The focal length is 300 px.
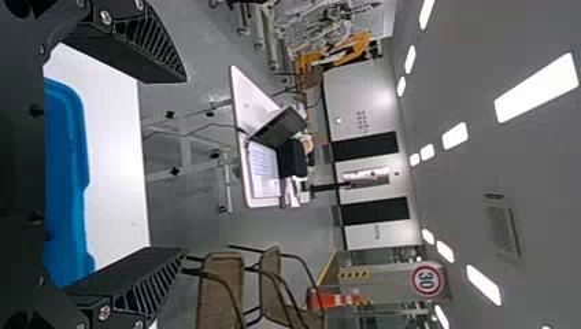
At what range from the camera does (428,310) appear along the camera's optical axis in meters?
7.230

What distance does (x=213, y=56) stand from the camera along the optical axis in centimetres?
269.9

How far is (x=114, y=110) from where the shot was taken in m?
0.509

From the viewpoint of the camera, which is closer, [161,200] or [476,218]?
[161,200]

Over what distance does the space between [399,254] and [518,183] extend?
5522 millimetres

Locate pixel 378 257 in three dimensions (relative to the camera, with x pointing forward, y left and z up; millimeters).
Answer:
(8194, -2327, -2590)

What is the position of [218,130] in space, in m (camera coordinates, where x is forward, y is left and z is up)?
(2.583, 0.660, 0.282)

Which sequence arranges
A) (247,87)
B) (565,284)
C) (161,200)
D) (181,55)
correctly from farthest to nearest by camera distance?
1. (565,284)
2. (181,55)
3. (161,200)
4. (247,87)

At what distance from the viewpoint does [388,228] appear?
812.2cm

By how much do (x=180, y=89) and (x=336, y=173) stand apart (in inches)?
253.89

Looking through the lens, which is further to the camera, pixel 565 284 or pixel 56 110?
pixel 565 284

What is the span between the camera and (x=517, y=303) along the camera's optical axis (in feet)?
11.487

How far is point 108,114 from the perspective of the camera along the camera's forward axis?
49.5 centimetres

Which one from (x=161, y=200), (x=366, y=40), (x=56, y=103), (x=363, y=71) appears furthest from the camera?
(x=363, y=71)

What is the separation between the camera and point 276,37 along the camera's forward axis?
4.913 metres

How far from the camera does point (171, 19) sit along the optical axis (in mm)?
2124

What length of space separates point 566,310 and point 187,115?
353.1 centimetres

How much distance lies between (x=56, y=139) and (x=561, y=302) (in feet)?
12.504

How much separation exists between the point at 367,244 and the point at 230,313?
7.325 m

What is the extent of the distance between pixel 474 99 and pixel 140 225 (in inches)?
168.22

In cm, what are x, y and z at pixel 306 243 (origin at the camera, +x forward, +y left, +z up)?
(519.2, -20.4, -139.6)

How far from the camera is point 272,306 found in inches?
77.40

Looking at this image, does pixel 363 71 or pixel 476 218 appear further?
pixel 363 71
